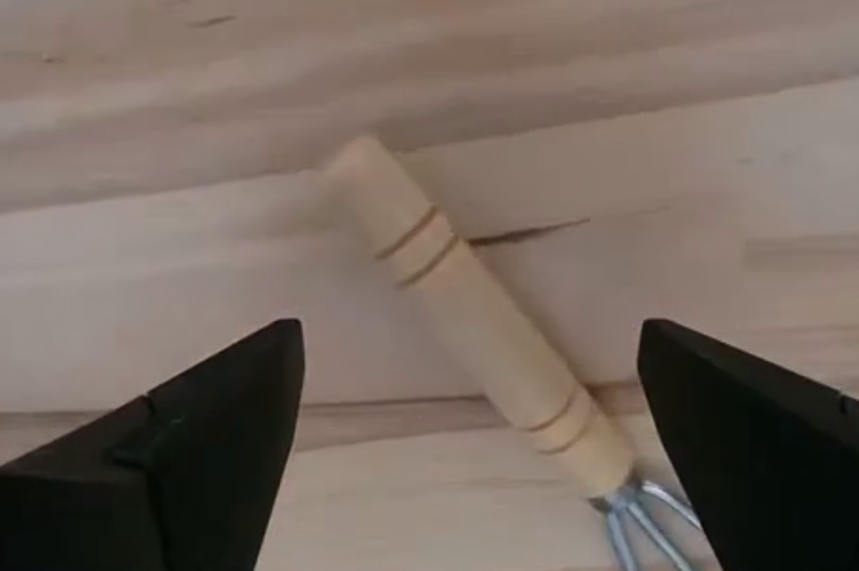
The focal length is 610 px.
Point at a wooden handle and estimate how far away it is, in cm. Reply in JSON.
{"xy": [489, 335], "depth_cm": 11.9}
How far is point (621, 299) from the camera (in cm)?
13.2
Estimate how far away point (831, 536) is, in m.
0.064
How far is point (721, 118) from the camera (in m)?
0.120
